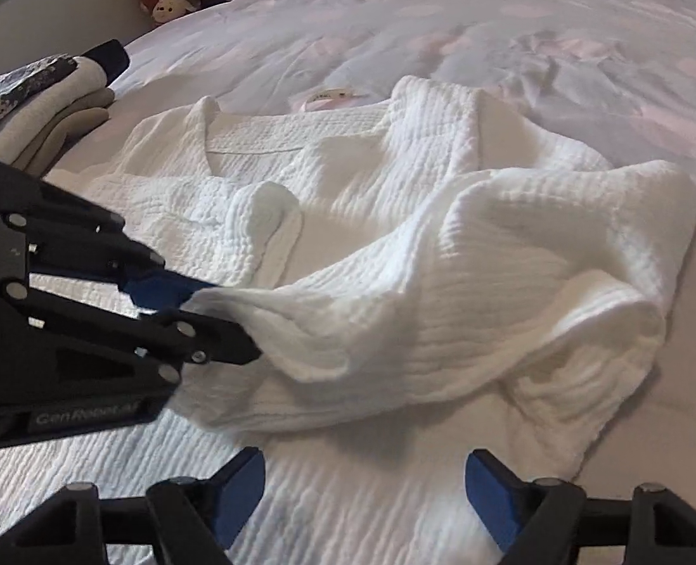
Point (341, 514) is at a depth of 16.5 centimetres.
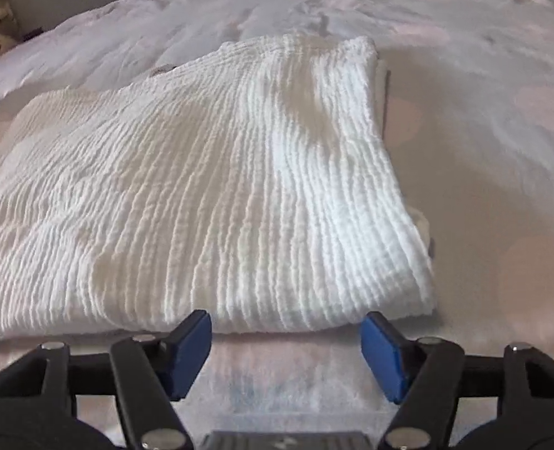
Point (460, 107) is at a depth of 29.7 centimetres.
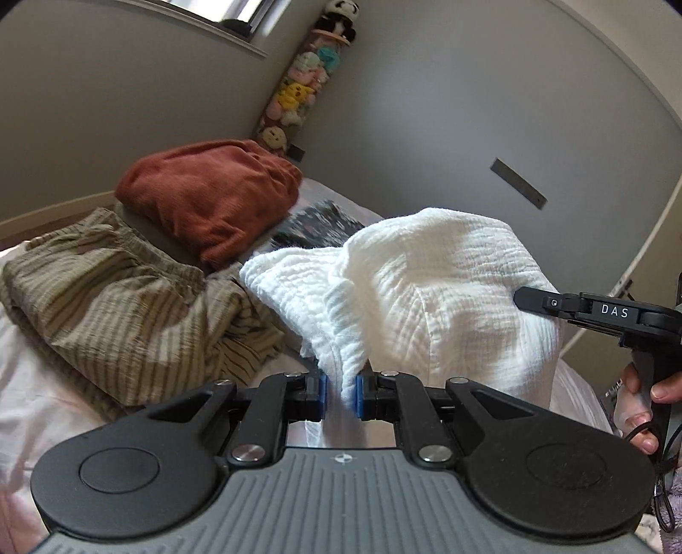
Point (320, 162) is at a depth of 201.7 centimetres.
